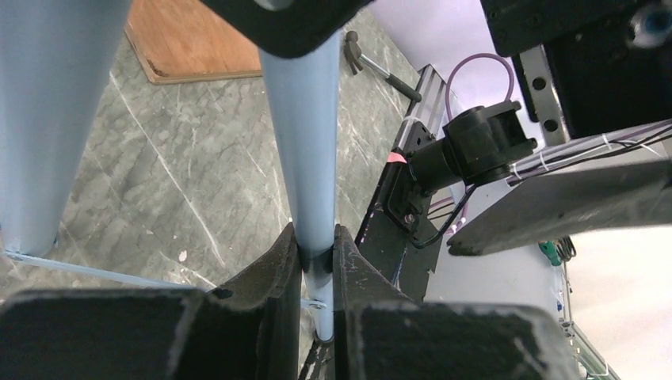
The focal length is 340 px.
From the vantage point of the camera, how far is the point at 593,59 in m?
0.145

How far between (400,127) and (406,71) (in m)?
0.137

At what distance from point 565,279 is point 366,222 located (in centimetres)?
64.2

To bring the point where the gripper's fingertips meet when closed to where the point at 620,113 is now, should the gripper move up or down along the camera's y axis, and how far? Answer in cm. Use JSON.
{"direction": "up", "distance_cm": 5.1}

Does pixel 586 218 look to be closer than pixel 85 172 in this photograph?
Yes

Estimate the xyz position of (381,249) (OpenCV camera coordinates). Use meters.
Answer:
(0.053, 0.066, 0.393)

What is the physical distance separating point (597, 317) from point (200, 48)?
5.625 feet

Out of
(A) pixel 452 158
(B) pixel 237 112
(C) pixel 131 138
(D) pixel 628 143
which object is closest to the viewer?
(C) pixel 131 138

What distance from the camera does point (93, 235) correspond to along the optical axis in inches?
8.62

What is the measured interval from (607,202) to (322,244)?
90mm

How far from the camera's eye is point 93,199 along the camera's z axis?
0.226 meters

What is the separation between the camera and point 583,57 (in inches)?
5.77

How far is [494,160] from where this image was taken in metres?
0.377

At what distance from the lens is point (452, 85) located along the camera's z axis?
0.679 metres

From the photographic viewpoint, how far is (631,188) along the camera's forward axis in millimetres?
106

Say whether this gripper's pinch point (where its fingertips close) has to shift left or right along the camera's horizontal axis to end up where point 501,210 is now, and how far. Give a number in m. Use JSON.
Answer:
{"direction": "right", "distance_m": 0.069}

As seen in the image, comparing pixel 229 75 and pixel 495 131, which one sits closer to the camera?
pixel 229 75

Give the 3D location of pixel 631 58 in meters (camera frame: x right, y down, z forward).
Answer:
(0.119, -0.054, 0.136)

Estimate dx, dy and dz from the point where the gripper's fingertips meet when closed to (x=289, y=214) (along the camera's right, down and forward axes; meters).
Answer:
(-0.037, 0.004, 0.178)

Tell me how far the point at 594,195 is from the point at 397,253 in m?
0.306

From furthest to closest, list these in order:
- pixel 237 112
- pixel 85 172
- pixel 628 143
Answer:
pixel 628 143, pixel 237 112, pixel 85 172

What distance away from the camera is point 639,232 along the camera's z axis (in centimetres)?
99.4

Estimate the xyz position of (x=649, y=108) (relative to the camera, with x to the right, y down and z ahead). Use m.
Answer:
(0.128, -0.034, 0.138)

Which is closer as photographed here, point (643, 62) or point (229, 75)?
point (643, 62)

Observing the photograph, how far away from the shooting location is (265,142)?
33.8cm

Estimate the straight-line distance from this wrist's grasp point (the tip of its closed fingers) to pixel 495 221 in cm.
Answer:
7.0

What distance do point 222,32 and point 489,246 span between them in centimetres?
32.6
